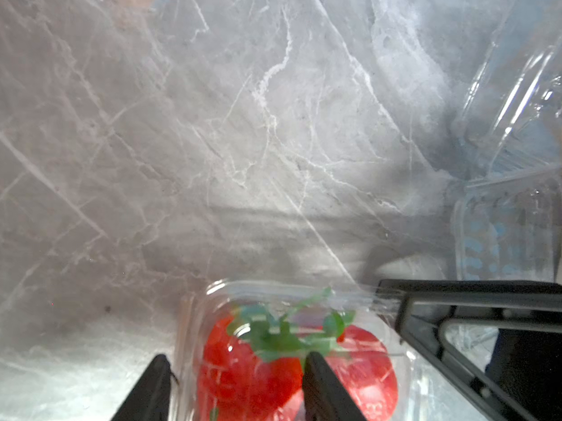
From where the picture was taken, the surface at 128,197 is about 10.8 cm away.
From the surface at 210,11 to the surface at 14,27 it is 7.0 cm.
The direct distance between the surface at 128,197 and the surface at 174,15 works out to 7.0 cm.
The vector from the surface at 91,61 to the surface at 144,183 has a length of 4.5 cm.
